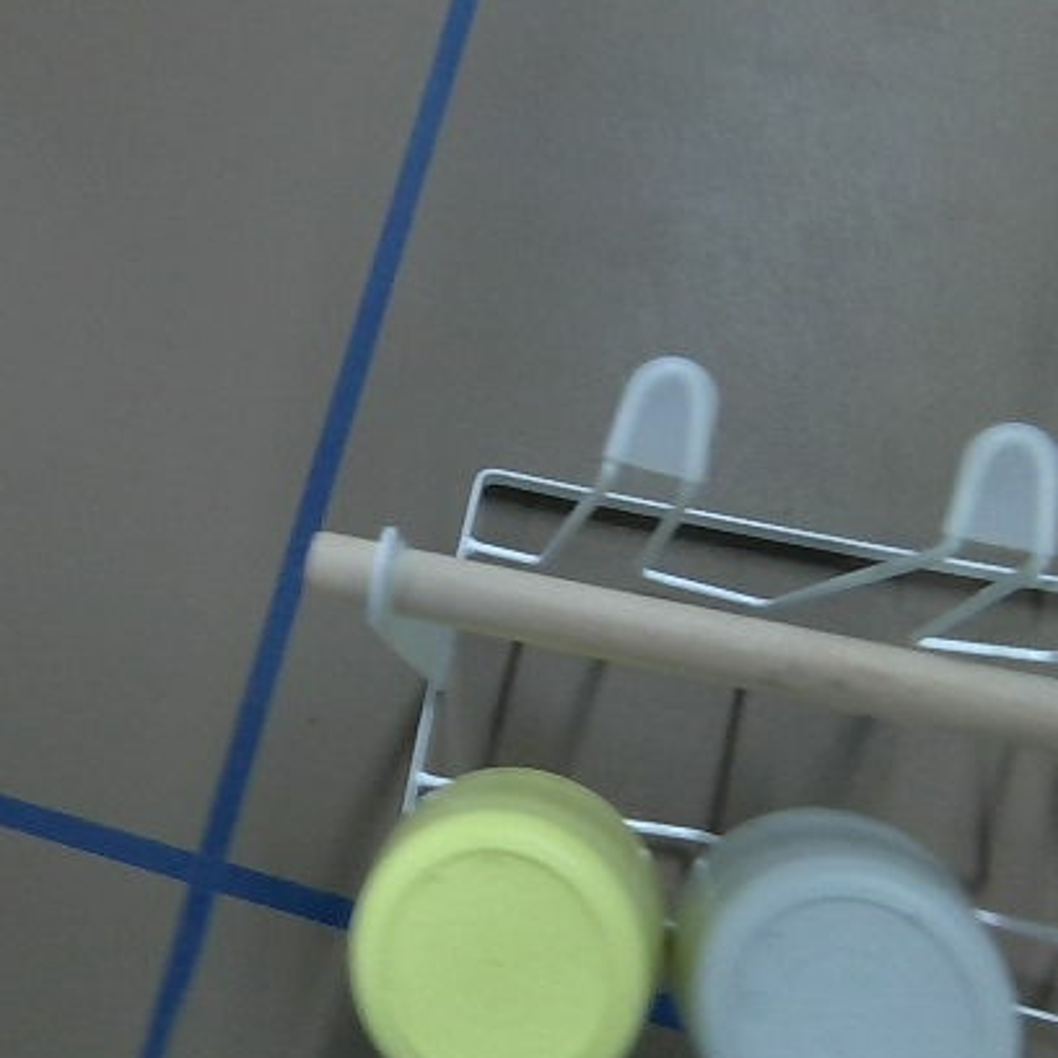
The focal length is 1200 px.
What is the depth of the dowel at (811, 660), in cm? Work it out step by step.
Real span ≈ 1.3 cm
Edge pixels: (804, 699), (818, 630)
Apparent span = sqrt((818 - 804)^2 + (699 - 630)^2) = 70 px
Depth = focal length * real span / apparent span = 1200 * 1.3 / 70 = 22.3 cm
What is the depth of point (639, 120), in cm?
43.1
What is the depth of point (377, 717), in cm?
39.8
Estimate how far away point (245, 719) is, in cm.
40.4
